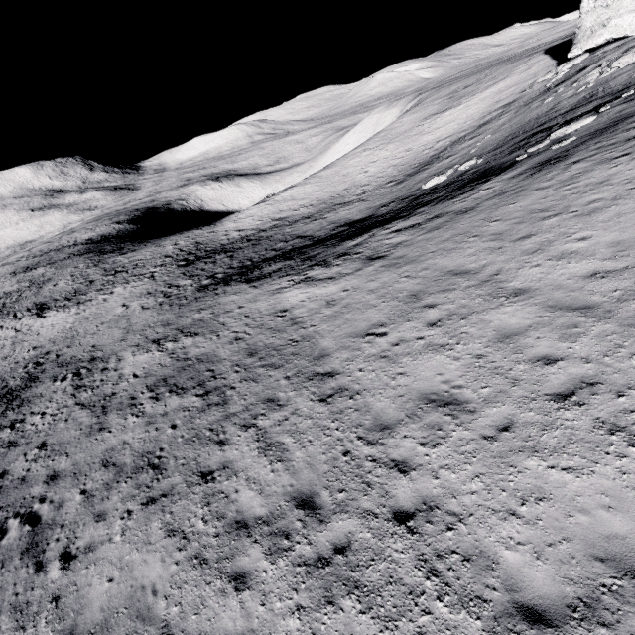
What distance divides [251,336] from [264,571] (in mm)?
10250

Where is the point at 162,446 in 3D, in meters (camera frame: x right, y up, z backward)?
(-5.49, -4.58, -11.23)

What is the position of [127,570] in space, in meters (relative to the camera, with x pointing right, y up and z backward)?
(-4.68, -6.22, -7.82)

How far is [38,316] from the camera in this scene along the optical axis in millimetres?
37594

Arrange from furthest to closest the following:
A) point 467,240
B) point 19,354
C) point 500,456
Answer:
point 19,354
point 467,240
point 500,456

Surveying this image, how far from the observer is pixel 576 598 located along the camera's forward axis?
4445mm

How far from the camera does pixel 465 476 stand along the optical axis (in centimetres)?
631

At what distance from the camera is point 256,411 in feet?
35.3

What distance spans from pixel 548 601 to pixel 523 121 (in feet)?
109

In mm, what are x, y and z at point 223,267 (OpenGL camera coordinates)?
(-9372, 5008, -31734)

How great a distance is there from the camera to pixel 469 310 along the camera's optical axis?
9898mm

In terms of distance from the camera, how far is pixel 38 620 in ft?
25.1

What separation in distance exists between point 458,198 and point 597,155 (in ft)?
19.6

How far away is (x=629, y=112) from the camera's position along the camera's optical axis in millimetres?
15547

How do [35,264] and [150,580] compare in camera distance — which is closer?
[150,580]

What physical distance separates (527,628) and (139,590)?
25.6 feet

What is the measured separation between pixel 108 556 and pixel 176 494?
6.59ft

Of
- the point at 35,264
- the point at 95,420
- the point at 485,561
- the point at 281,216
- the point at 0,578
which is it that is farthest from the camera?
the point at 35,264

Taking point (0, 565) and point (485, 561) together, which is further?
point (0, 565)

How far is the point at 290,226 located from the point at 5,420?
30.9 meters

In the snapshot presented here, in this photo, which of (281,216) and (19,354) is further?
(281,216)

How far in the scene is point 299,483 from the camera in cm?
783

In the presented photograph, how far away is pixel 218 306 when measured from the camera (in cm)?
2183
